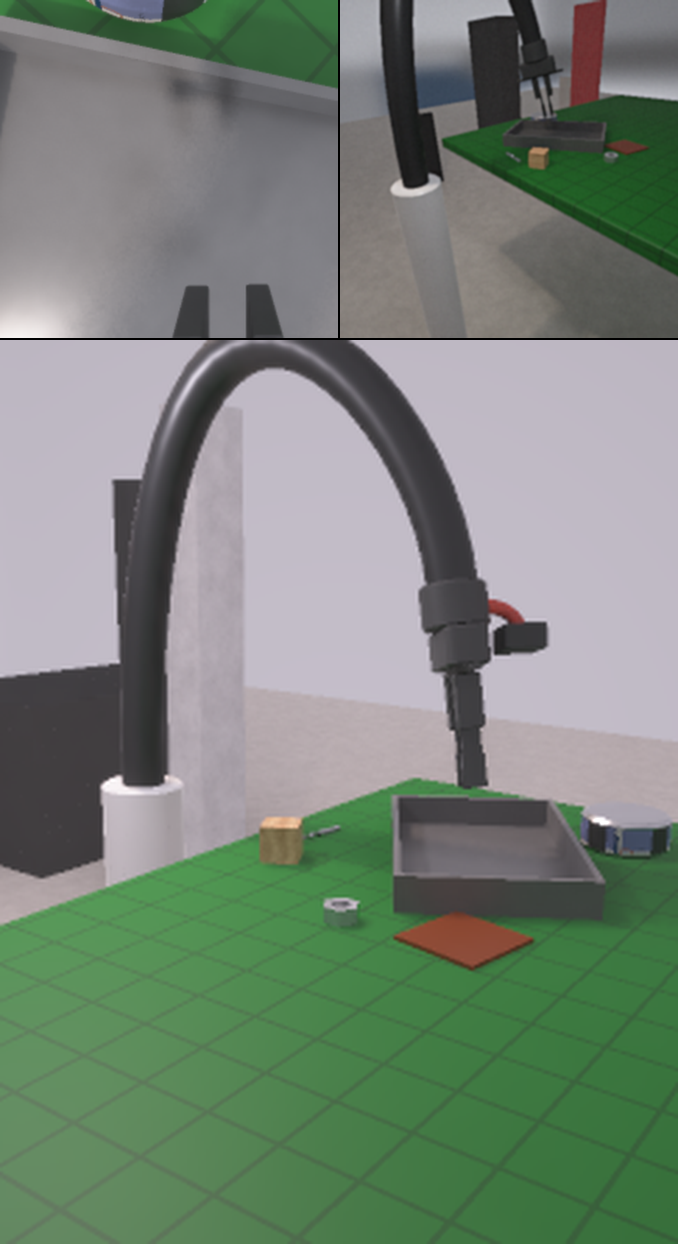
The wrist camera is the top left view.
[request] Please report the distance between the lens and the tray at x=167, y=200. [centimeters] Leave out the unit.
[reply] 18.5
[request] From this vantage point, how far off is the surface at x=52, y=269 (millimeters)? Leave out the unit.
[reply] 182
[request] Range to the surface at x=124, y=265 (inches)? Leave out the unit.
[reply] 7.2
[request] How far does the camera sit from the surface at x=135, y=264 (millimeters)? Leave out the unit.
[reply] 184
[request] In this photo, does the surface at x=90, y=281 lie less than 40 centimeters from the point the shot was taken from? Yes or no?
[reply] Yes.
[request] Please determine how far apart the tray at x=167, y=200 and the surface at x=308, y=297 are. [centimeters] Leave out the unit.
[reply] 8.8
